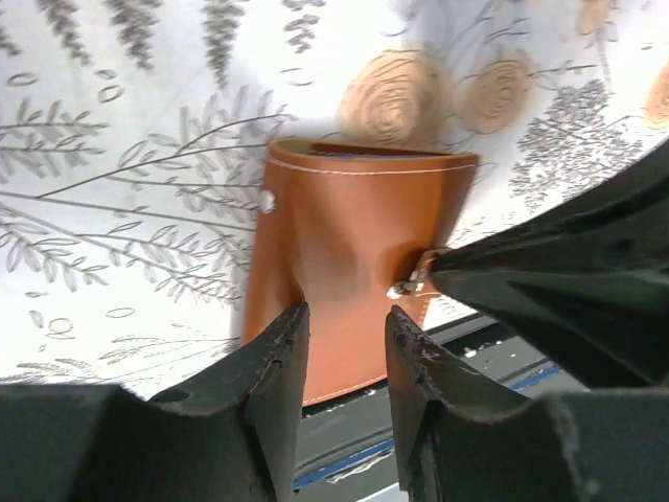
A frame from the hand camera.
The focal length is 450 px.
Estimate the true distance between the surface at 304,214 and the surface at 270,339. Give it in millimeters. Reply in plain English.
The direct distance between the surface at 304,214 and the surface at 270,339 works out to 41 millimeters.
Estimate the distance from the camera to the surface at 270,339. Give it in millimeters. Reply in plain English.
The surface at 270,339 is at a depth of 108 millimeters.
The surface at 658,58 nearer to the lens than the surface at 304,214?
No
The surface at 399,51 is less than 90 millimeters from camera, true?
No
What's the z-distance of the surface at 176,137 from the camera? Give it in millimeters. Reply in plain English.
The distance between the camera and the surface at 176,137 comes out to 119 millimeters.
The surface at 135,350 — depth? Give it in millimeters. Reply in plain English.
The distance between the camera and the surface at 135,350 comes out to 154 millimeters.
